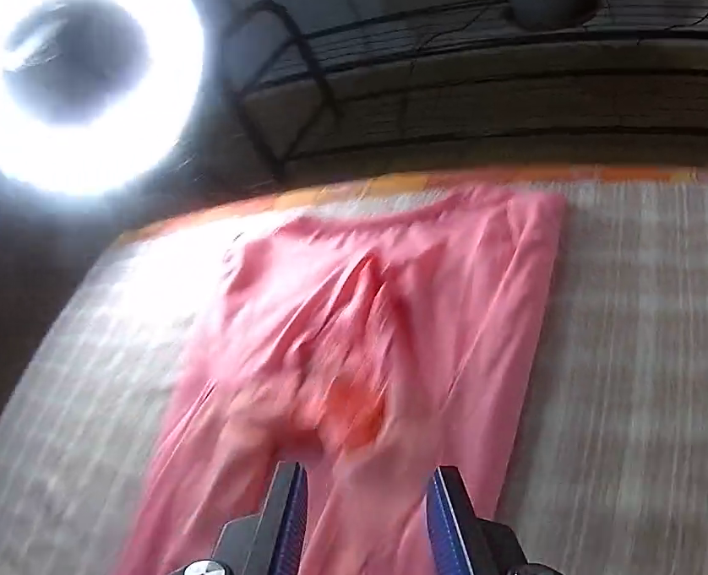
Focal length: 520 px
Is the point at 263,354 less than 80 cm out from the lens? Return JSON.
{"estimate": true}
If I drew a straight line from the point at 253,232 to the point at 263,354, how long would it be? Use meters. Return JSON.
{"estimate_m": 0.151}
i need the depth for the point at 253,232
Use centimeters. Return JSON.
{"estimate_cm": 46.3}
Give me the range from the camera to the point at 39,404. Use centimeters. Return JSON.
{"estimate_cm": 44.1}
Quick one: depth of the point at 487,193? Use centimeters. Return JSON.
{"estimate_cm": 37.0}
